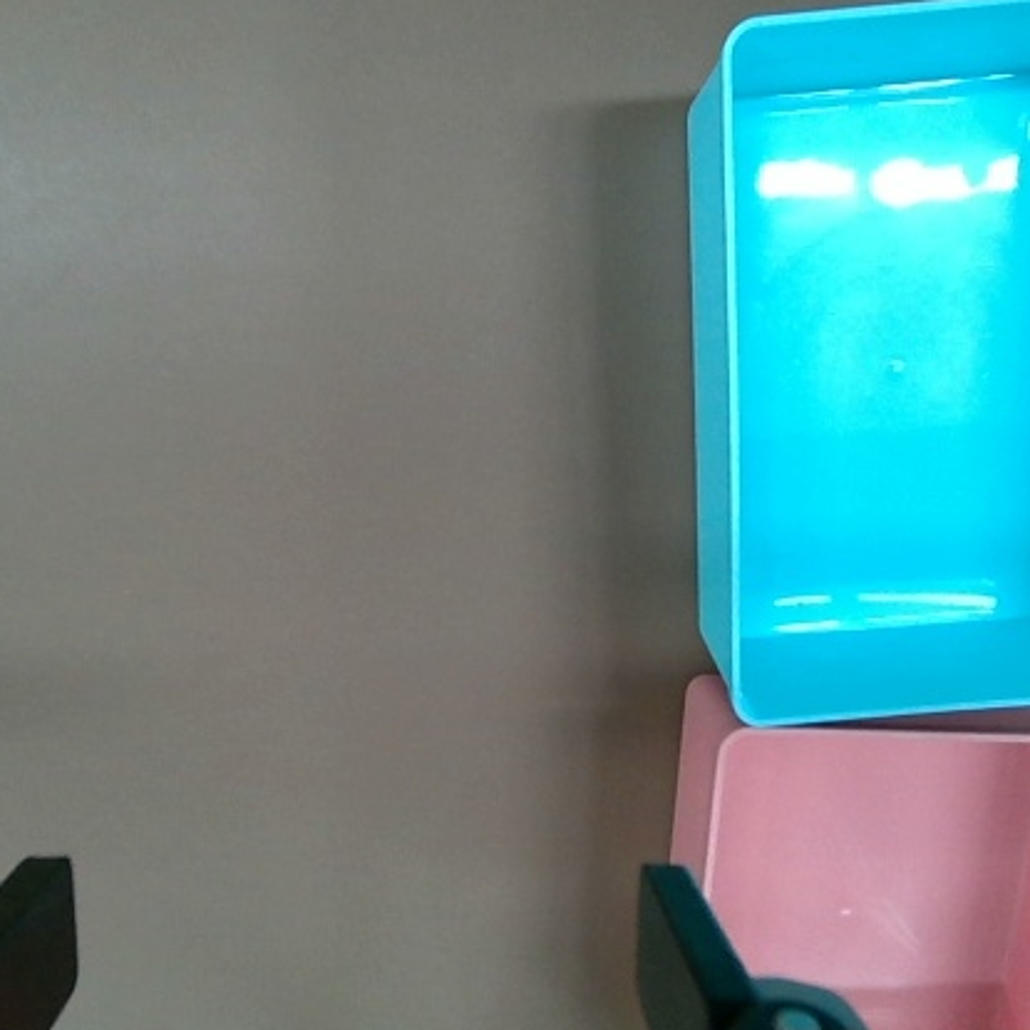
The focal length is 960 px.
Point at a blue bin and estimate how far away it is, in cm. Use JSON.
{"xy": [954, 197], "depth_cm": 48.1}
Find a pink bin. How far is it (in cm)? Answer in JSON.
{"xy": [949, 872], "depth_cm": 55.9}
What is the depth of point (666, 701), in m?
0.53
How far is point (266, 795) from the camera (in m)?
0.54
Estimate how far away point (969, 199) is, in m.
0.48
